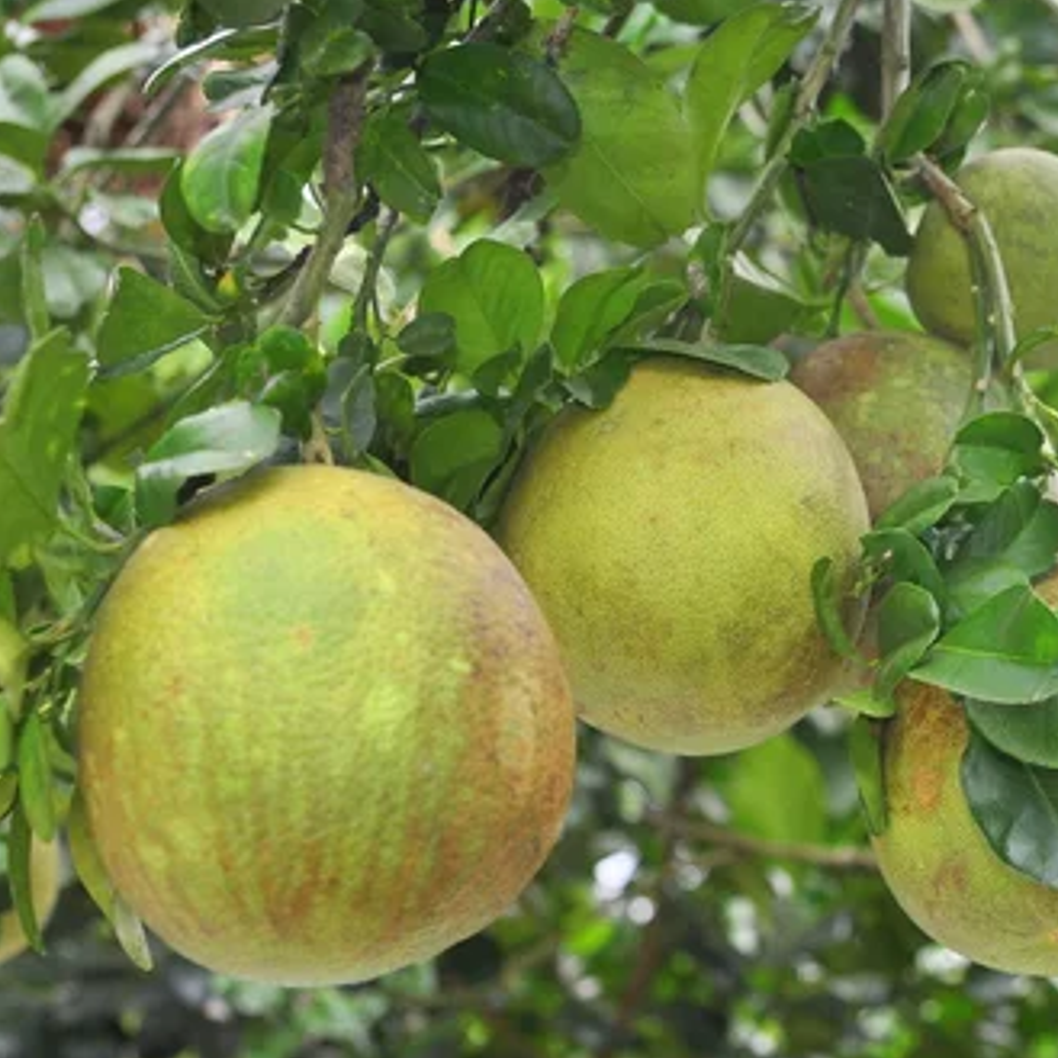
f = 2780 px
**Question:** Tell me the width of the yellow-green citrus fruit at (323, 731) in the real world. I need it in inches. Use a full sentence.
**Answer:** The real width of the yellow-green citrus fruit at (323, 731) is roughly 5.9 inches.

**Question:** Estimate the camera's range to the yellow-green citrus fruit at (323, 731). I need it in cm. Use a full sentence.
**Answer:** From where the picture was taken, the yellow-green citrus fruit at (323, 731) is about 79.8 centimetres away.

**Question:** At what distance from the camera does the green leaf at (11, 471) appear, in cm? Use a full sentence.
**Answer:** In this image, the depth of the green leaf at (11, 471) is roughly 83.4 centimetres.

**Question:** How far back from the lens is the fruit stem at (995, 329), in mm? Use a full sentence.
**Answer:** The fruit stem at (995, 329) appears at a camera distance of 1033 millimetres.

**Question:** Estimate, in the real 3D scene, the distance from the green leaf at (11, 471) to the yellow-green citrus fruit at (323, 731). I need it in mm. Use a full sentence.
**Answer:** The distance of the green leaf at (11, 471) from the yellow-green citrus fruit at (323, 731) is about 130 millimetres.

